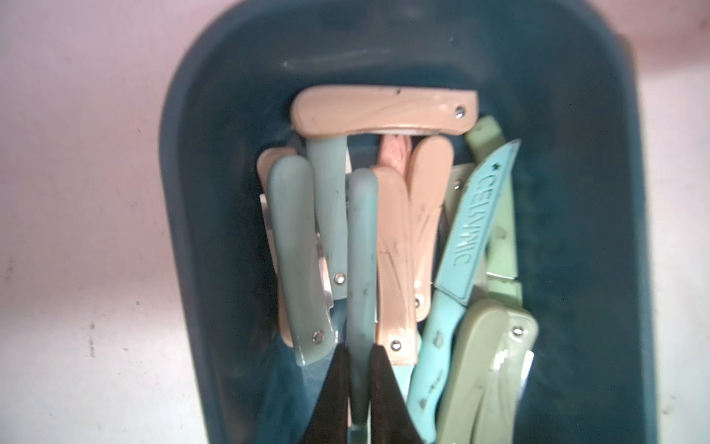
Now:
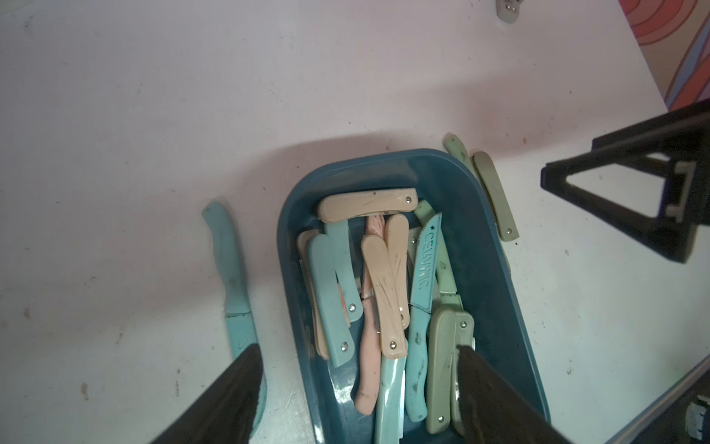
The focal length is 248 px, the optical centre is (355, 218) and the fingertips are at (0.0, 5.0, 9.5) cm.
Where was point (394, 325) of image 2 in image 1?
[402, 318]
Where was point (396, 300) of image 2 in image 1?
[411, 279]
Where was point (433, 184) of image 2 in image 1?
[510, 89]
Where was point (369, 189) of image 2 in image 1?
[389, 84]
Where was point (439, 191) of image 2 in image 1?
[520, 103]
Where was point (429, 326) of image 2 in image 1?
[461, 324]
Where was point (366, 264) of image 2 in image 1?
[368, 215]
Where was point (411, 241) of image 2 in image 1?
[453, 185]
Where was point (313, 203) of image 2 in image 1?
[286, 99]
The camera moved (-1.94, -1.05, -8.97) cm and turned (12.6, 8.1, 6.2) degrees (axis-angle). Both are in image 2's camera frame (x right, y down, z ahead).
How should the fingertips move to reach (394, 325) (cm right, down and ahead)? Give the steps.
Match in image 1: (402, 318)
Lens distortion: small
With the camera's turn undone = (402, 318) rotated by (-12.6, -8.1, -6.2) degrees = (384, 381)
Parallax in y = 381 - 325 = 56 px
Pixels from centre = 381 - 218 = 163 px
Depth = (focal length · move down - pixels from centre · move ahead) / parallax = (248 · (-1.05) - 163 · (-8.97)) / 56 = (-260.4 - (-1462.11)) / 56 = 1201.71 / 56 = 21.5 cm
Right of the camera ≈ 3.4 cm
Down from the camera ≈ 8.7 cm
From the fingertips = (right, down, depth) - fingertips = (3.4, 8.7, 21.5) - (0.0, 5.0, 9.5) = (3.4, 3.7, 12.0) cm
Between the fingers? no
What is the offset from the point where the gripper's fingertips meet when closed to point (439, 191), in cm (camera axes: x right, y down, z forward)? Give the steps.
Match in image 1: (520, 103)
Lens distortion: small
With the camera's turn undone = (520, 103) rotated by (-12.6, -8.1, -6.2) degrees = (455, 157)
Parallax in y = 157 - 191 = -34 px
Pixels from centre = 157 - 218 = -61 px
Depth = (focal length · move down - pixels from centre · move ahead) / parallax = (248 · (-1.05) - (-61) · (-8.97)) / (-34) = (-260.4 - 547.17) / (-34) = -807.57 / (-34) = 23.8 cm
Right of the camera ≈ 8.1 cm
Down from the camera ≈ -2.4 cm
From the fingertips = (right, down, depth) - fingertips = (8.1, -2.4, 23.8) - (0.0, 5.0, 9.5) = (8.1, -7.4, 14.3) cm
Between the fingers? no
